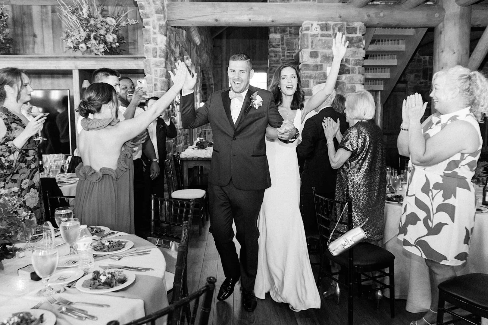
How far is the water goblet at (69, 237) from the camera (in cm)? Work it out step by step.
Edge pixels: (76, 218), (70, 253)
True size ≈ 13.9 cm
Size in pixels = √((76 − 70)² + (253 − 218)²) = 36 px
Focal length ≈ 360 px
Distance from the camera = focal length × true size / size in pixels = 360 × 13.9 / 36 = 139.0 cm
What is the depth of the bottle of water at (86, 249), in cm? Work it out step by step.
Edge pixels: (82, 225), (86, 273)
True size ≈ 19.2 cm
Size in pixels = √((86 − 82)² + (273 − 225)²) = 48 px
Distance from the camera = focal length × true size / size in pixels = 360 × 19.2 / 48 = 144.0 cm
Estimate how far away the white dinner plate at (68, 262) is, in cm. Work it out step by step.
Edge pixels: (58, 262), (78, 260)
True size ≈ 8.5 cm
Size in pixels = √((78 − 58)² + (262 − 260)²) = 20 px
Distance from the camera = focal length × true size / size in pixels = 360 × 8.5 / 20 = 153.0 cm
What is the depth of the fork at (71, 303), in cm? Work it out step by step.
Edge pixels: (58, 300), (109, 307)
True size ≈ 16.8 cm
Size in pixels = √((109 − 58)² + (307 − 300)²) = 51 px
Distance from the camera = focal length × true size / size in pixels = 360 × 16.8 / 51 = 118.6 cm
